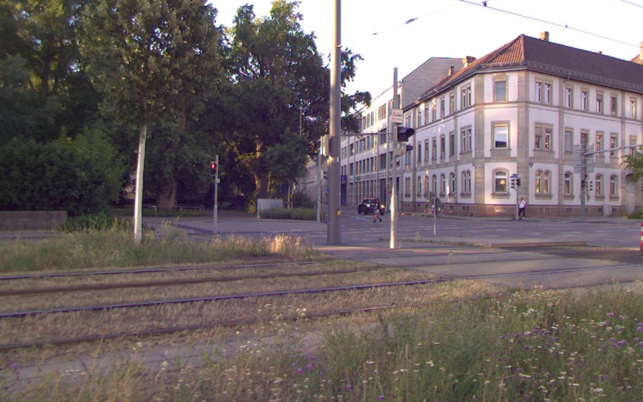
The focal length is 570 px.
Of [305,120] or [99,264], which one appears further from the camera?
[305,120]

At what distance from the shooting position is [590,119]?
174ft

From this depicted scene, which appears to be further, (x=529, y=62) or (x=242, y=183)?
(x=242, y=183)

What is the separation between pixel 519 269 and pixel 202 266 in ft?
19.1

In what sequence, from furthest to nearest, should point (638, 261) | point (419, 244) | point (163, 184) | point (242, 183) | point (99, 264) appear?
point (242, 183), point (163, 184), point (419, 244), point (638, 261), point (99, 264)

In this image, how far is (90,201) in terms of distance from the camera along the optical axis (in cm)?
2431

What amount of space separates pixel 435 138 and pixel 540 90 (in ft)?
42.7

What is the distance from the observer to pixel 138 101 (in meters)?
13.4

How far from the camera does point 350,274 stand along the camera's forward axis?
9.59m

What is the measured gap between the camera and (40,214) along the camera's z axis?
72.2 feet

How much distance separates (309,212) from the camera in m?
37.9

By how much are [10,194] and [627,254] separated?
21.5 metres

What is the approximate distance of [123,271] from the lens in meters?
9.43

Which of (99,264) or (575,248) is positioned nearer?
(99,264)

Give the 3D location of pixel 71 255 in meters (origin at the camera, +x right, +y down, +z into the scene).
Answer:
(-4.63, 0.96, 10.42)

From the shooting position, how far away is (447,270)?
10.1m

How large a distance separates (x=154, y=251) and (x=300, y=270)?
337 centimetres

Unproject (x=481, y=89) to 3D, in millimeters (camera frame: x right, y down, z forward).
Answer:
(13774, -9206, 48699)

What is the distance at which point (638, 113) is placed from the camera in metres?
57.9

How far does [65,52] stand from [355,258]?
4091 cm

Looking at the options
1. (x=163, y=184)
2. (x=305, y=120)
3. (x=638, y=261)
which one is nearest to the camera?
(x=638, y=261)

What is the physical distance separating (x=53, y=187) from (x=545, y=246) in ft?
61.0

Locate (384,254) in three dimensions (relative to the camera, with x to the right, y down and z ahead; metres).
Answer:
(1.39, 1.14, 12.83)
